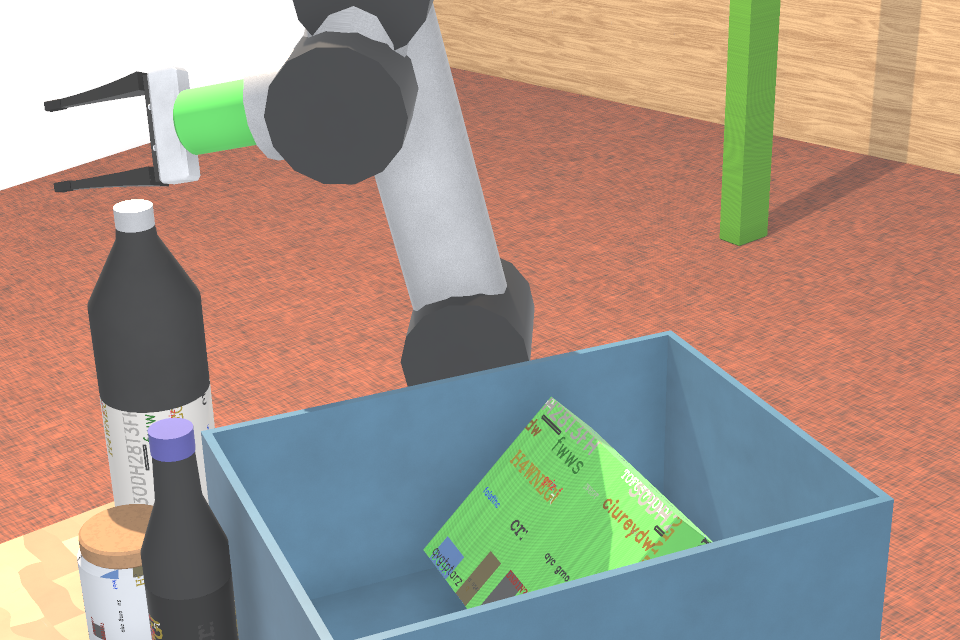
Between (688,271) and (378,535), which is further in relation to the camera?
(688,271)

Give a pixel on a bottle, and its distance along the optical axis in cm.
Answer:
[184, 546], 105.5 cm

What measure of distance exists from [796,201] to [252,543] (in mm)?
3036

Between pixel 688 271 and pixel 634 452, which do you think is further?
pixel 688 271

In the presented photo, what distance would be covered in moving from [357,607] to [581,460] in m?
0.223

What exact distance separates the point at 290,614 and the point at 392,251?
106.48 inches

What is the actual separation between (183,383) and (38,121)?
10.268 ft

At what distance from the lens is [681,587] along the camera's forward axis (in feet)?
3.309

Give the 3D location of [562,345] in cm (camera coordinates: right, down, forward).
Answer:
(16.8, 5.2, 319.1)

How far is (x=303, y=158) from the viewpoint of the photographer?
3.959 ft

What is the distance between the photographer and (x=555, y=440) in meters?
1.211

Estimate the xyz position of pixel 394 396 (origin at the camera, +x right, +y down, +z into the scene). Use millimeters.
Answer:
(-66, 59, 1215)

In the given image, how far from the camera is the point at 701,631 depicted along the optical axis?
1031 mm

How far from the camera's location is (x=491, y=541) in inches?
47.17

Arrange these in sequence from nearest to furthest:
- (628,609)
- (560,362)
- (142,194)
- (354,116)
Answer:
(628,609) → (354,116) → (560,362) → (142,194)

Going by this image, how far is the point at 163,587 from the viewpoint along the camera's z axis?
1064 mm

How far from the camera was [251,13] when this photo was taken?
4633mm

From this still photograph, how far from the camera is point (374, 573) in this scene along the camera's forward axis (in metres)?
1.271
